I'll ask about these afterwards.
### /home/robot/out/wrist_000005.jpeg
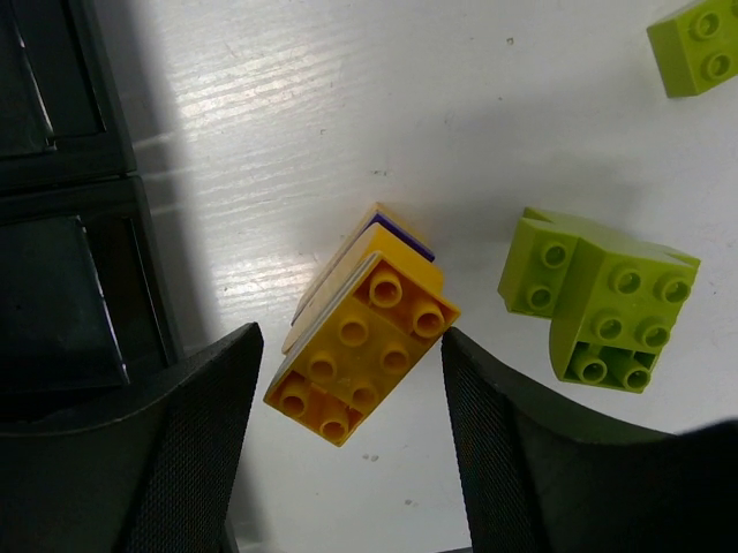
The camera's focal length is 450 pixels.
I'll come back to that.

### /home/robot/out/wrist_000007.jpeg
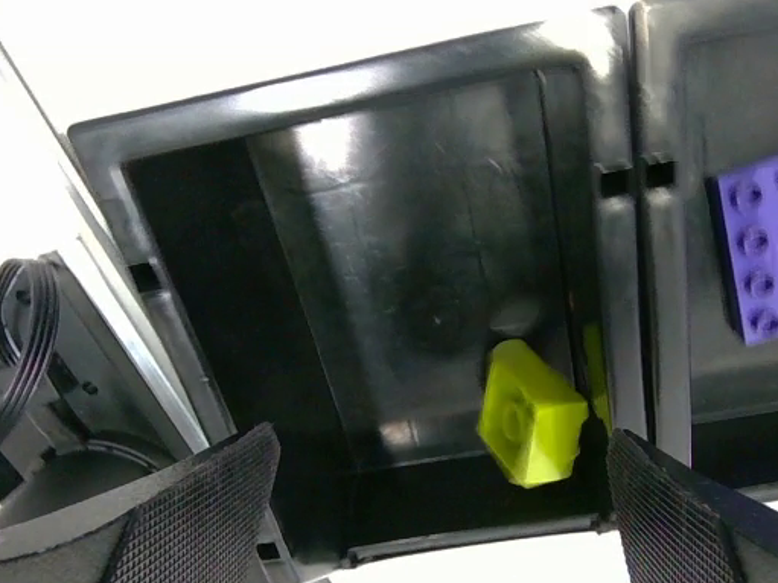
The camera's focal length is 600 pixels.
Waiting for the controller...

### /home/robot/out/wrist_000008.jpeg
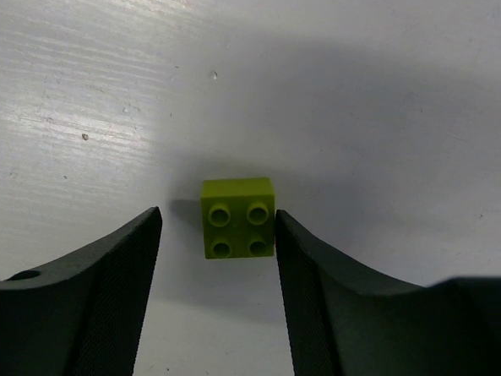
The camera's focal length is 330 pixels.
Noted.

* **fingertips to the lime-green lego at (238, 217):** 0.014 m
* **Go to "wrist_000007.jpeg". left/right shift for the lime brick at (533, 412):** right by 0.030 m
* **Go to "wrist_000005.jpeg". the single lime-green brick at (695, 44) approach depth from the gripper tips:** 0.098 m
